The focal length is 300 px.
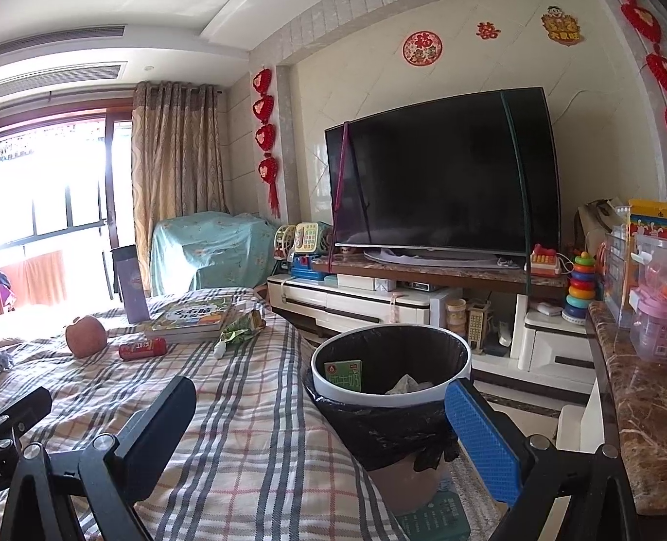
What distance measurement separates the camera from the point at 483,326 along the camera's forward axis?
110.9 cm

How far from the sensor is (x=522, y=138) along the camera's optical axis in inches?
36.57

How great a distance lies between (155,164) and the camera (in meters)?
2.23

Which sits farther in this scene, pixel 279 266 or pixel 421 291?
pixel 279 266

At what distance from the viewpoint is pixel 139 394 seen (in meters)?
0.31

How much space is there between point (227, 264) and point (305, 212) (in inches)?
28.11

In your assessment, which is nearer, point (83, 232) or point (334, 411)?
point (334, 411)

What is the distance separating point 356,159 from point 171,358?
56.42 inches

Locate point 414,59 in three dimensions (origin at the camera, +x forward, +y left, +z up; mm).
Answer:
(1363, -476, 1223)

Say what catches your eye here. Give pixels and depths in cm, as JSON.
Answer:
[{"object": "green carton", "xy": [345, 374], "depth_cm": 37.7}]

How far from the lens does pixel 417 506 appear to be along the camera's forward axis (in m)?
0.33

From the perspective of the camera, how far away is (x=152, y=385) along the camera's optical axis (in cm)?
33.6

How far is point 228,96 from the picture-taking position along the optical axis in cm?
269.8

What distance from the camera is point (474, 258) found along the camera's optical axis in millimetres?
1258

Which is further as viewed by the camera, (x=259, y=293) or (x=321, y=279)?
(x=259, y=293)

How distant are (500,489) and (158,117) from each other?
10.119 feet

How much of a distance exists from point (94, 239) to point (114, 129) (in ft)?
5.28

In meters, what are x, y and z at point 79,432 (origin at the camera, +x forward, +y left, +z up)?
(0.214, 0.294, -0.184)
